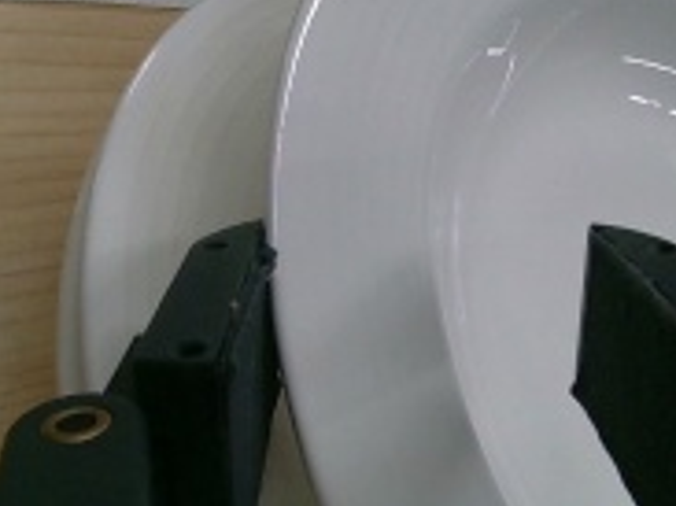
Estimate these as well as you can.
Query: Am I right that the spot at pixel (223, 131) is closer to the camera than the spot at pixel (90, 201), or not? (Y/N)
Result: N
Query: Tell me which of the spot at pixel (1, 278) and the spot at pixel (603, 382) is more distant from the lens. Tell me briefly.
Result: The spot at pixel (1, 278), by depth.
Query: Next, the distance between the spot at pixel (90, 201) and the spot at pixel (1, 278). (Unit: millimetres) Tell me briefly.
Result: My estimate is 56mm.
Query: Please report the distance between the lens and the spot at pixel (570, 433). (Unit: millimetres) Tell me briefly.
Result: It's about 148mm away.
Query: Could you work out the distance between the spot at pixel (570, 433) and the spot at pixel (9, 275)? (Unit: millimetres) Tell me briefly.
Result: That's roughly 108mm.
Query: Work out how far the spot at pixel (567, 12) is from the camera's viewpoint. (Unit: millimetres) Tell me briefly.
Result: Roughly 163mm.
Query: Would you say the spot at pixel (9, 275) lies more than 200mm from where the camera is? (Y/N)
Result: N
